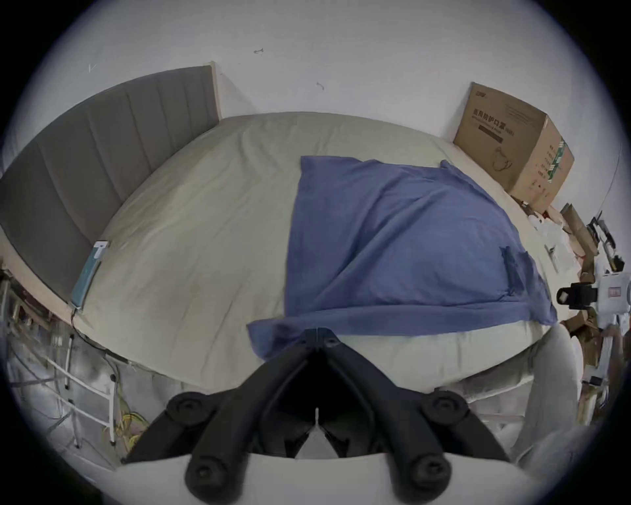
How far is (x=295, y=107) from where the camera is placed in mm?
838

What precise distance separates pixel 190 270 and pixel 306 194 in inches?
9.09

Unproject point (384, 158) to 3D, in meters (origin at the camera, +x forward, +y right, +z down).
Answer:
(0.470, 0.196, -0.272)

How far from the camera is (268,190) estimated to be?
0.335 meters

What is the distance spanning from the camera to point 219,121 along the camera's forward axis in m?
0.787

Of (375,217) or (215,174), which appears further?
(215,174)

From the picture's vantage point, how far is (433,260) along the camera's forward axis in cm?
24.5

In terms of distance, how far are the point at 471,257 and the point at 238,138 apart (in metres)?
0.728

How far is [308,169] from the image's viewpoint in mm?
387

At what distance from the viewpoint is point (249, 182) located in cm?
35.0

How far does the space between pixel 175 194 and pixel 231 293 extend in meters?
0.307

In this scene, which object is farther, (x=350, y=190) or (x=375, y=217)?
(x=350, y=190)

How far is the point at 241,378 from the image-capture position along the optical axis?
0.151 metres

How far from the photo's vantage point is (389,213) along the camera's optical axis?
0.301m

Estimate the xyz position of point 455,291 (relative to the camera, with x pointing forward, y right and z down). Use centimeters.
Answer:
(21.5, 19.9, 5.4)

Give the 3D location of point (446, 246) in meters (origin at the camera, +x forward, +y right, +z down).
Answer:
(0.262, 0.218, -0.011)

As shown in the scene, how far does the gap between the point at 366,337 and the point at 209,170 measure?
483 millimetres

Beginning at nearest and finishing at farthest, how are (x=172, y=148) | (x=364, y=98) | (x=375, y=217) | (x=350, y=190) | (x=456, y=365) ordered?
(x=456, y=365) → (x=375, y=217) → (x=350, y=190) → (x=172, y=148) → (x=364, y=98)

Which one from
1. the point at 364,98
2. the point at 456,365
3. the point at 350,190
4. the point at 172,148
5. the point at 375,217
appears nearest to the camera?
the point at 456,365

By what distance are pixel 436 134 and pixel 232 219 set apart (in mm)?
1315

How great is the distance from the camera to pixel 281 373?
6.6cm

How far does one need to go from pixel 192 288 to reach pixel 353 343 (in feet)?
0.689

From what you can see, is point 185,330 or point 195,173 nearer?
point 185,330
